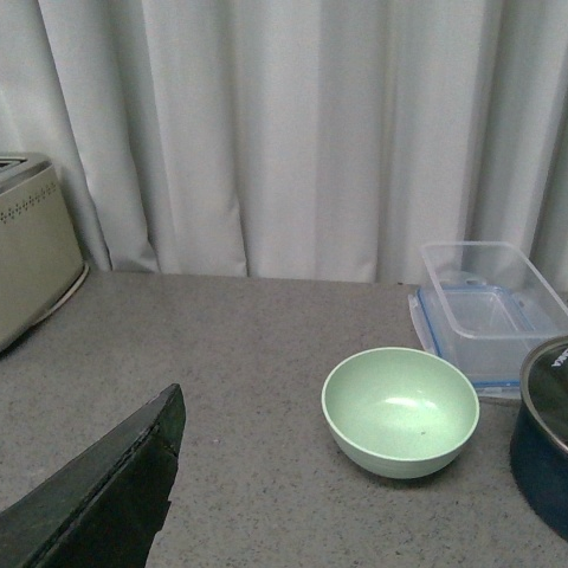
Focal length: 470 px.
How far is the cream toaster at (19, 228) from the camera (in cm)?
59.0
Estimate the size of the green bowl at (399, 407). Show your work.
Physical size ≈ 12.8 cm
Edge pixels: (324, 413), (478, 413)
Size in the image = 478 - 324 = 154 px
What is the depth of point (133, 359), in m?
0.541
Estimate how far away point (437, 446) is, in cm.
41.2
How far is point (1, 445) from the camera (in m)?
0.436
